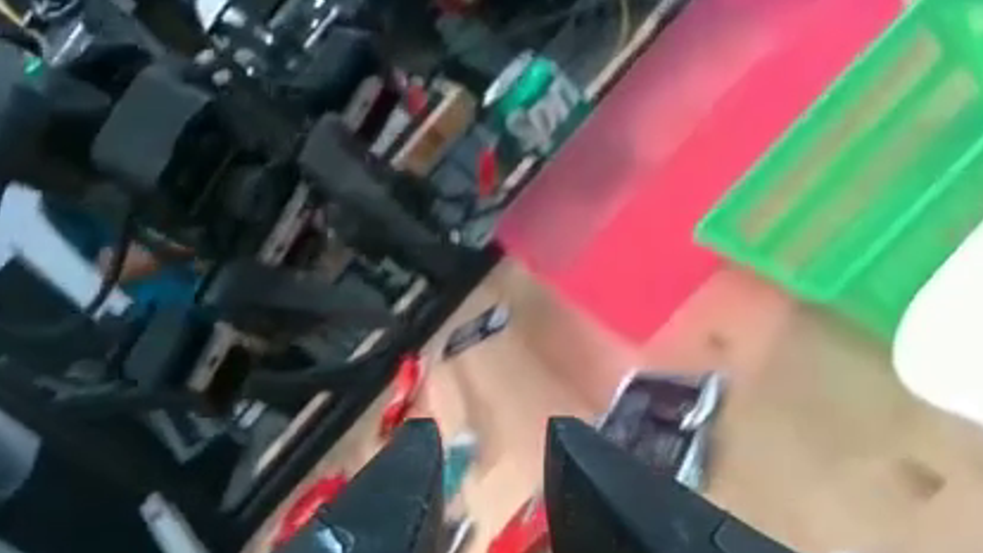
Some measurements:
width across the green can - 7.3 cm.
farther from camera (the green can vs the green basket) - The green can.
